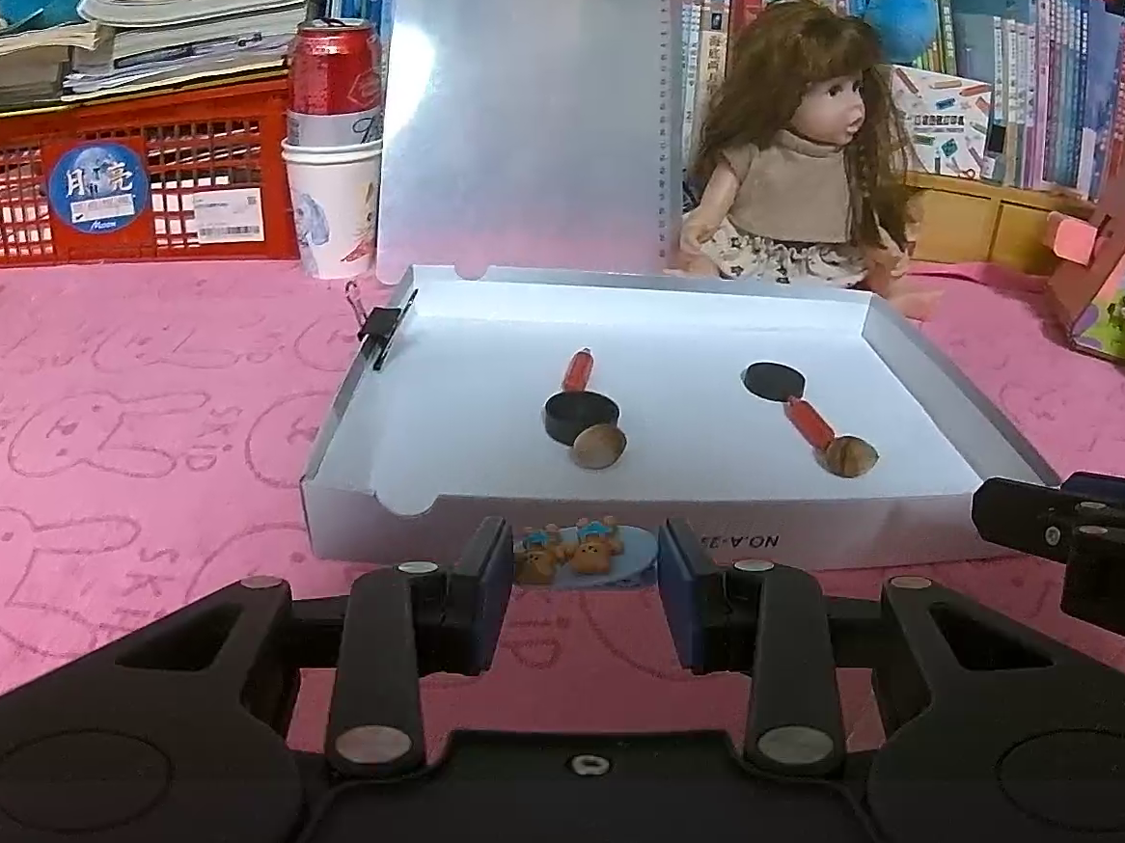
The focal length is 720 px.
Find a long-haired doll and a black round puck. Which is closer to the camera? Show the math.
Long-haired doll: pixel (805, 196), depth: about 53.3 cm
Black round puck: pixel (773, 383), depth: about 38.9 cm
Depths: 38.9 < 53.3
Answer: black round puck
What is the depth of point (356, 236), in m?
0.503
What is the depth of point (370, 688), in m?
0.068
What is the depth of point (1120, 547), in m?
0.119
